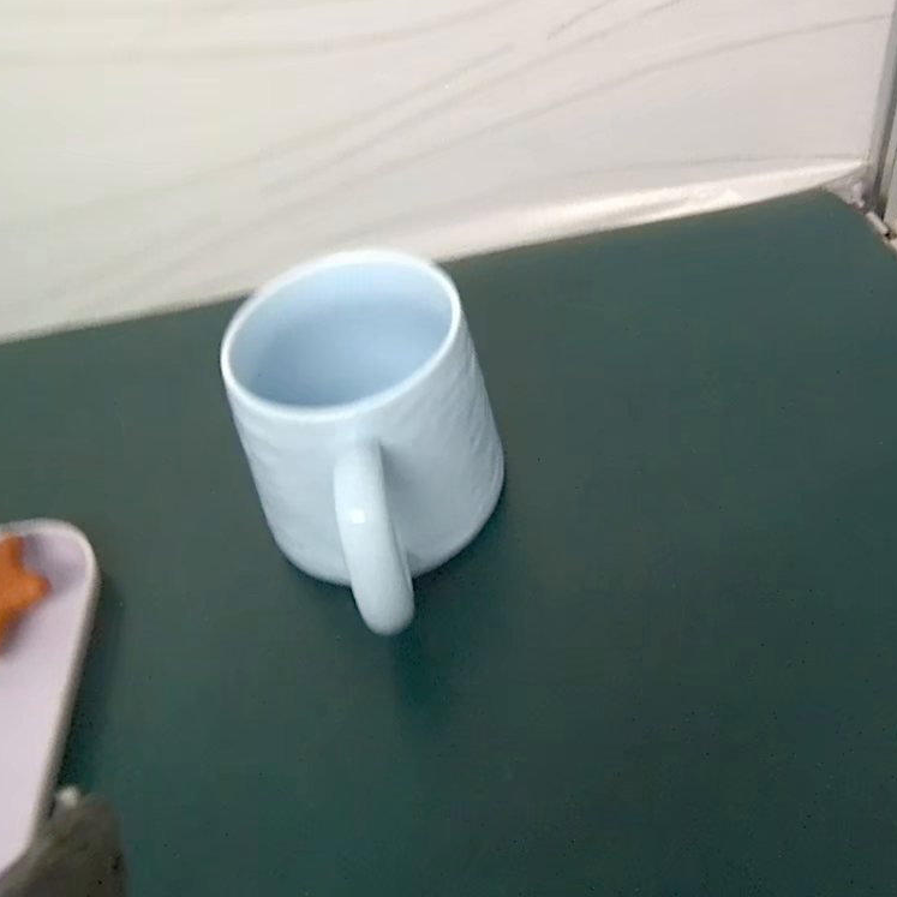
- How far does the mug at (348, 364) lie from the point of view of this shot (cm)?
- approximately 34.8 cm
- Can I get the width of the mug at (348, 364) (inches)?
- approximately 3.6 in
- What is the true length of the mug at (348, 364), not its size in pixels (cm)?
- approximately 13.7 cm
